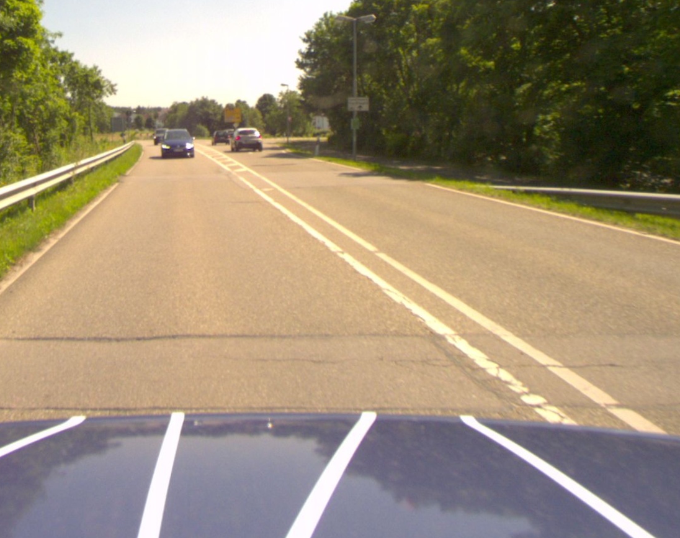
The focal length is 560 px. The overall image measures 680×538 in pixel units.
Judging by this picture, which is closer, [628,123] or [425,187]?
[425,187]

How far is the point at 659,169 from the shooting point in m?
18.4

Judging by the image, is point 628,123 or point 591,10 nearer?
point 591,10

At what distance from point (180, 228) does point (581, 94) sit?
50.3ft

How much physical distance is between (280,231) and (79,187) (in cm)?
640

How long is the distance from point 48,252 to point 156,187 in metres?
8.11

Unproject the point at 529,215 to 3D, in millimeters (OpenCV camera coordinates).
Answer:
(2895, -950, 10398)

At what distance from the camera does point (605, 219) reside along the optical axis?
388 inches

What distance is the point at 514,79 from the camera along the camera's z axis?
23447 mm

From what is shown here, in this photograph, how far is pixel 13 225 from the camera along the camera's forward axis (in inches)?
321

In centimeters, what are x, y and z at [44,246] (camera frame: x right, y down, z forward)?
(-404, -18, 726)

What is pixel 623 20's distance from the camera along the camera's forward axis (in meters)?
17.1

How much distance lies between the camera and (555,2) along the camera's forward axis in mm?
16665

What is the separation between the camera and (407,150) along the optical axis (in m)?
34.1

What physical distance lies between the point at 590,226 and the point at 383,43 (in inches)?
1067

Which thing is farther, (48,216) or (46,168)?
(46,168)

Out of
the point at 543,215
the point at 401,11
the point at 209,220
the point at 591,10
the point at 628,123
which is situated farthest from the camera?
the point at 401,11

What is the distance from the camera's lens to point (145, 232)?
8.74 metres

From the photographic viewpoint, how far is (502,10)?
18.0 metres

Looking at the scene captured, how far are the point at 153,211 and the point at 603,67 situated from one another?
12424 millimetres

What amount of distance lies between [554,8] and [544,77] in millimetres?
4487

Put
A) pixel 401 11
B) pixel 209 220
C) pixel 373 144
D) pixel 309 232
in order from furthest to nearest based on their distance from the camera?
pixel 373 144 → pixel 401 11 → pixel 209 220 → pixel 309 232

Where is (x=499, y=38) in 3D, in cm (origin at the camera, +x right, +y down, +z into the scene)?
(600, -881, 2283)
